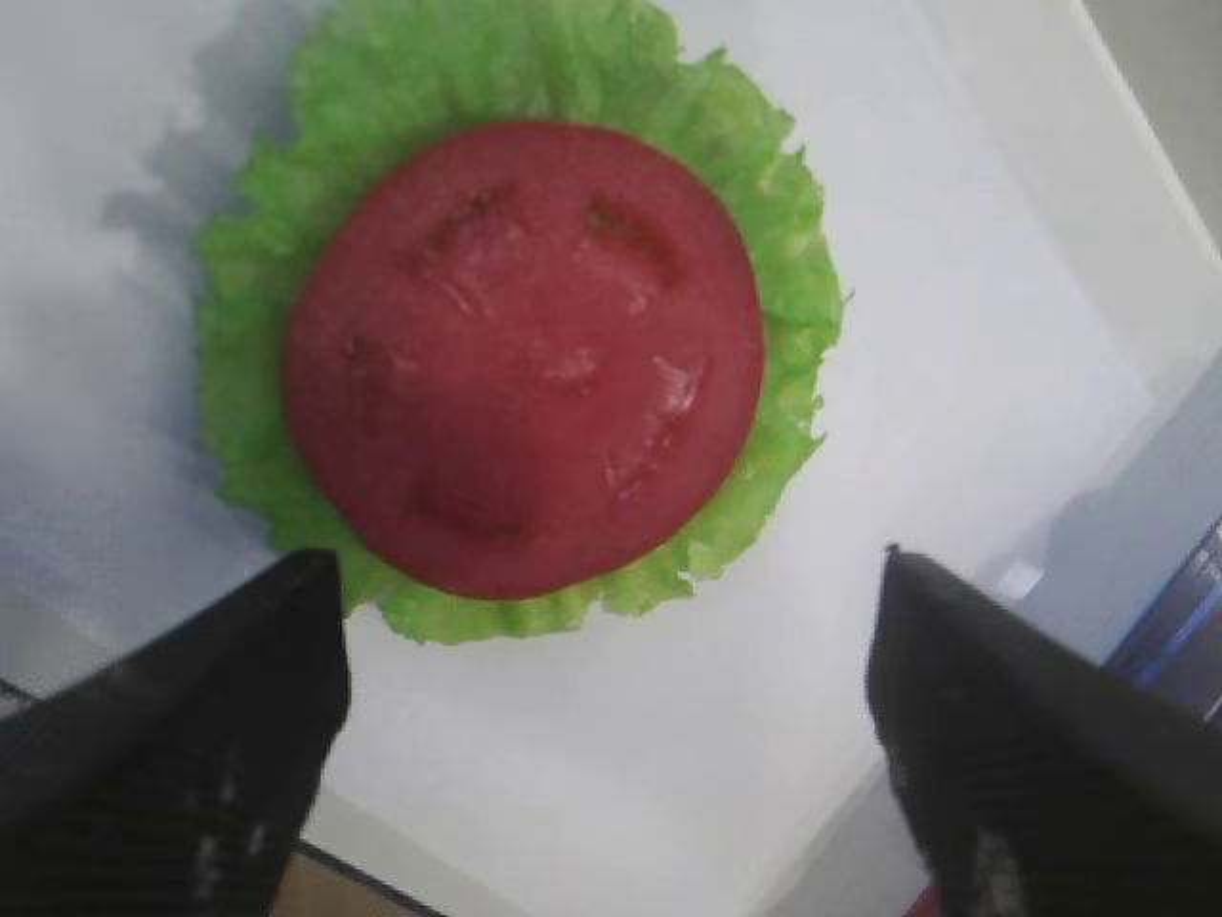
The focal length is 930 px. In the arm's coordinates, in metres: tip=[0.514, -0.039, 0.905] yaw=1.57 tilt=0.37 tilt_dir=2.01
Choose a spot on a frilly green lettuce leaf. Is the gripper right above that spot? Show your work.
Frilly green lettuce leaf: pixel (249, 383)
Spot straight below the gripper: (531, 522)
Error right in the image ≈ -0.044 m
Error up in the image ≈ 0.025 m
Image right, in the arm's axes = (cos(yaw), sin(yaw)) = (cos(1.57), sin(1.57)) = (0.001, 1.000)
Image up, in the arm's axes = (-sin(yaw), cos(yaw)) = (-1.000, 0.001)
Move = error right × image right + error up × image up = -0.044 × (0.001, 1.000) + 0.025 × (-1.000, 0.001) = (-0.025, -0.044) m
Goal = tip + move = (0.514, -0.039) + (-0.025, -0.044) = (0.489, -0.083) m
Length of the move = √((-0.025)² + (-0.044)²) = 0.051 m
Lined up (within 0.02 m)? 0.051 ≥ 0.02, so no
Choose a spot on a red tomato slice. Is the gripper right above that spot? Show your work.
Red tomato slice: pixel (526, 354)
Spot straight below the gripper: (531, 522)
Error right in the image ≈ -0.001 m
Error up in the image ≈ 0.029 m
Image right, in the arm's axes = (cos(yaw), sin(yaw)) = (cos(1.57), sin(1.57)) = (0.001, 1.000)
Image up, in the arm's axes = (-sin(yaw), cos(yaw)) = (-1.000, 0.001)
Move = error right × image right + error up × image up = -0.001 × (0.001, 1.000) + 0.029 × (-1.000, 0.001) = (-0.029, -0.001) m
Goal = tip + move = (0.514, -0.039) + (-0.029, -0.001) = (0.485, -0.040) m
Length of the move = √((-0.029)² + (-0.001)²) = 0.029 m
Lined up (within 0.02 m)? 0.029 ≥ 0.02, so no
